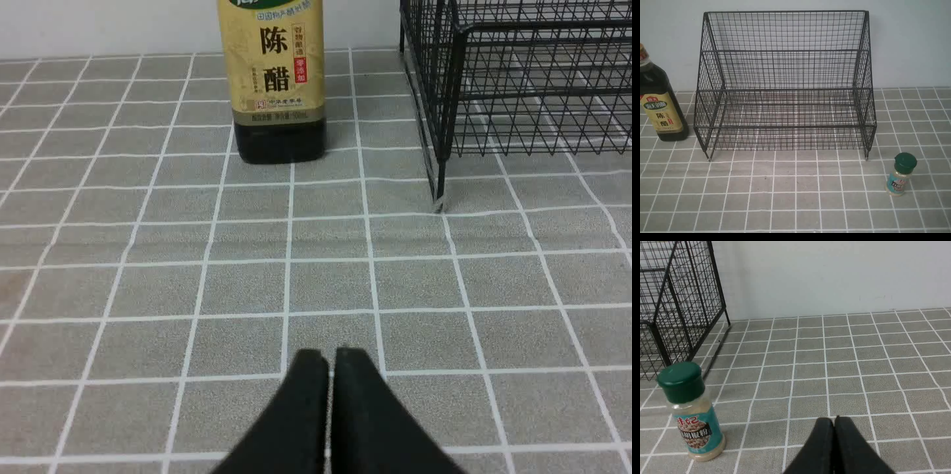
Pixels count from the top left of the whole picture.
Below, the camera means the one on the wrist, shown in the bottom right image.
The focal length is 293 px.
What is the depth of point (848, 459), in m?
0.081
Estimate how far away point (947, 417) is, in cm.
32.8
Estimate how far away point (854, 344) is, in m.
0.473
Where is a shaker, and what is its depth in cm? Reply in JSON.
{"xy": [691, 411], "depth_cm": 26.6}
